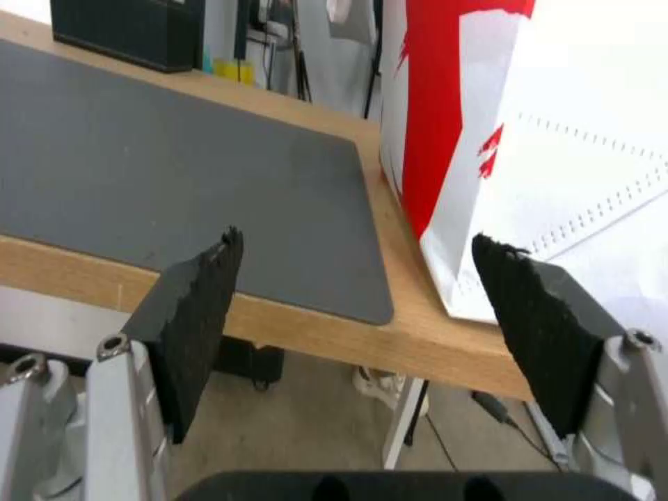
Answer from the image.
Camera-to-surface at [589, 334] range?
Around 3.4 in.

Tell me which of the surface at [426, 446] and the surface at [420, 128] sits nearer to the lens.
The surface at [420, 128].

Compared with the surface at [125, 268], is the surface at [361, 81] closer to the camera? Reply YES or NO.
NO.

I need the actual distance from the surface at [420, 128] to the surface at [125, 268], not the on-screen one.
Around 7.4 in.

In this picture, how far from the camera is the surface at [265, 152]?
Around 14.9 in.

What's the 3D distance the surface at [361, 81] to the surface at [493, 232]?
Around 106.1 in.

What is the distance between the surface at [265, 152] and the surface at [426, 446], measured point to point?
Around 39.9 in.

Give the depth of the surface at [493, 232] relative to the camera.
Around 7.6 in.

